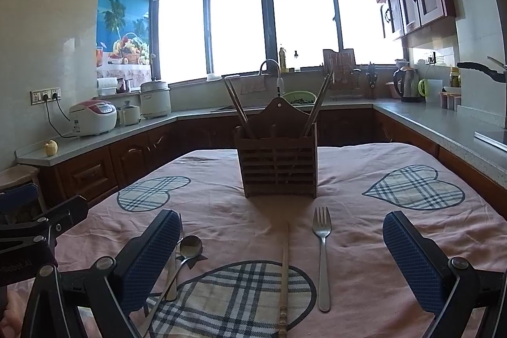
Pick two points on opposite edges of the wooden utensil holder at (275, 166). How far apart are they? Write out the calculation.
Actual span: about 14.3 cm
Edge pixels: (239, 163), (317, 160)
Span in the image = sqrt((317 - 239)^2 + (163 - 160)^2) = 78 px
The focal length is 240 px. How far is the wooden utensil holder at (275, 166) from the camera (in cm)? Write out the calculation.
Distance from the camera = focal length * actual span / span in the image = 240 * 14.3 / 78 = 44.0 cm
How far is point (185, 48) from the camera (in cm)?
234.7
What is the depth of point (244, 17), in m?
2.193
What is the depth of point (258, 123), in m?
0.488
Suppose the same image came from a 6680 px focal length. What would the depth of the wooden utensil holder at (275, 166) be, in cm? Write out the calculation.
Distance from the camera = focal length * actual span / span in the image = 6680 * 14.3 / 78 = 1224.7 cm
